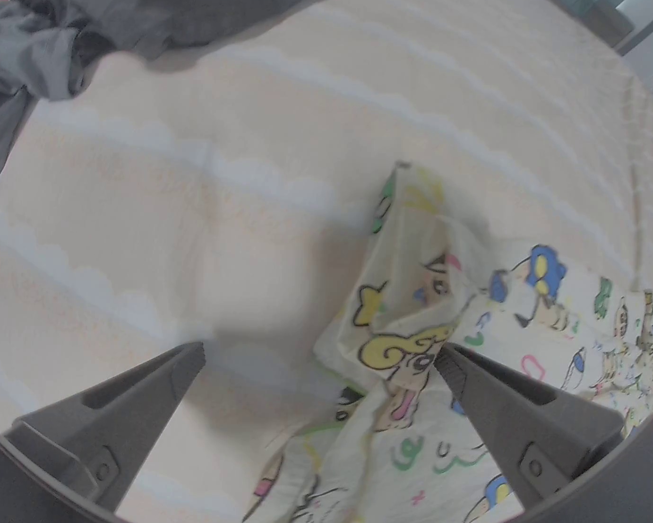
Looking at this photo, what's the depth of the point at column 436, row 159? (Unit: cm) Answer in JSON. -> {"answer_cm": 12.3}
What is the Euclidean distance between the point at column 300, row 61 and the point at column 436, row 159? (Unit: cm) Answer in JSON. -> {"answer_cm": 9.9}
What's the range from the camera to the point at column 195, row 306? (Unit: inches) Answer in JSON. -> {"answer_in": 3.6}
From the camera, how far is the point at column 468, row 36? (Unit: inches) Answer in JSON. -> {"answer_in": 6.2}
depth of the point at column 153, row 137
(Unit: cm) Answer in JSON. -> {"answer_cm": 9.4}
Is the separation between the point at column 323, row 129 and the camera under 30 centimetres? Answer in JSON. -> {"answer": true}
